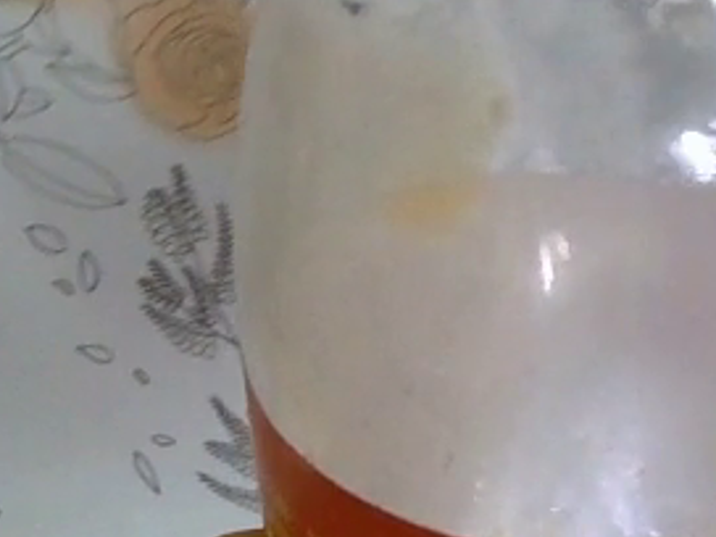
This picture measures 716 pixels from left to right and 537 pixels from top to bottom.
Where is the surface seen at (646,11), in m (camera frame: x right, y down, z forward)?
(0.017, -0.015, 0.057)

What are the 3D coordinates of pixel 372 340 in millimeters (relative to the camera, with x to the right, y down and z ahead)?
(1, 4, 63)

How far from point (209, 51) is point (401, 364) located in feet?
0.457

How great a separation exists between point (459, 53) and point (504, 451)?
23 mm

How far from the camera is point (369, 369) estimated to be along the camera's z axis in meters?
0.063

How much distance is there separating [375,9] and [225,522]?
0.155 metres

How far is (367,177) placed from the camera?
0.063 meters

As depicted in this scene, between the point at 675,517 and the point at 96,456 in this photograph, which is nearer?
the point at 675,517

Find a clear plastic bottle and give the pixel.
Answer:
(593, 235)

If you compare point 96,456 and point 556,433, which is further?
point 96,456

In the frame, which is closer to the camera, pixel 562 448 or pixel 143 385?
pixel 562 448

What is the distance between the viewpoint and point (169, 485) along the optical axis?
19.7 cm

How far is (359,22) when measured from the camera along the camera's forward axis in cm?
6.4

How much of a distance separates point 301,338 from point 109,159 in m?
0.127

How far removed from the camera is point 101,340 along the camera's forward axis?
18.9 centimetres

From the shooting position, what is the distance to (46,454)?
187 millimetres

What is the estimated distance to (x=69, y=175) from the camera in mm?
183

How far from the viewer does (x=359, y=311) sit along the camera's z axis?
2.50 inches
